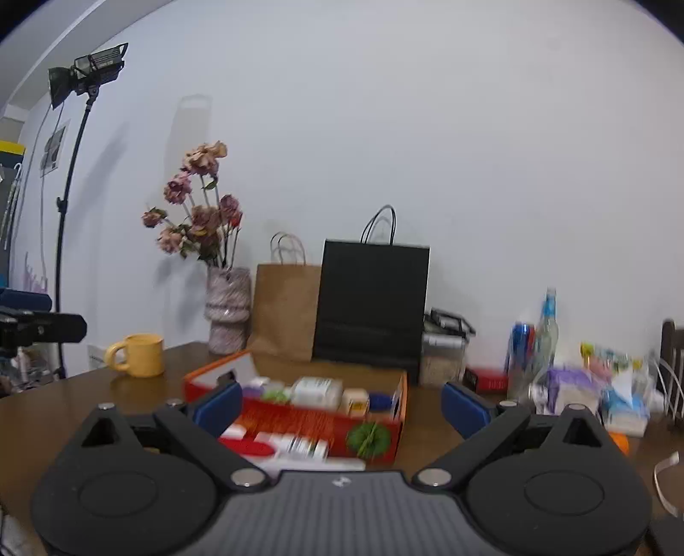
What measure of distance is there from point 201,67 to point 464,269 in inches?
49.75

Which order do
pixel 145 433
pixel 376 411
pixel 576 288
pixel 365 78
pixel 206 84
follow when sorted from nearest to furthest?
pixel 145 433
pixel 376 411
pixel 576 288
pixel 365 78
pixel 206 84

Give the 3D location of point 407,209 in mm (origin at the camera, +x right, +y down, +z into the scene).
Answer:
(171, -261, 807)

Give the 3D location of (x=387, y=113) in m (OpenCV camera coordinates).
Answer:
(0.127, -0.563, 0.793)

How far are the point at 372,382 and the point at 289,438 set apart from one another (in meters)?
0.256

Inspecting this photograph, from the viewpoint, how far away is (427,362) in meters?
0.728

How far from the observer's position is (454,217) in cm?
77.9

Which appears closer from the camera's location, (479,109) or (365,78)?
(479,109)

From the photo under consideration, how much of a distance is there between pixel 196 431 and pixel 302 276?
2.524ft

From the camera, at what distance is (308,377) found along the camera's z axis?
2.088 ft

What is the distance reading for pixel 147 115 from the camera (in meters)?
1.006

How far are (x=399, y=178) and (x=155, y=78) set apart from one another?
1258mm

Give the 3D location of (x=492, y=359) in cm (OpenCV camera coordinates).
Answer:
(40.2, 13.8, 78.6)

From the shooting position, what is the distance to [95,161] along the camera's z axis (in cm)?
110.2

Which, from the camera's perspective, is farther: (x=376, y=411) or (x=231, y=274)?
(x=231, y=274)

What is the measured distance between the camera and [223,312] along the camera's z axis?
82.5 cm

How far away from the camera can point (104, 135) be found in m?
1.081

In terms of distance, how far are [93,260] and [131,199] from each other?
0.371 meters

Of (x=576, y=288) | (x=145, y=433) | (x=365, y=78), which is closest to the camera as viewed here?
(x=145, y=433)

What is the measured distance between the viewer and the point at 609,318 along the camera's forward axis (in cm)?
68.2

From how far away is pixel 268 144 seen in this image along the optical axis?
0.885m

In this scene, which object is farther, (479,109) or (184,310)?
(184,310)

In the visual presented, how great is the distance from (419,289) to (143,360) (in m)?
0.633
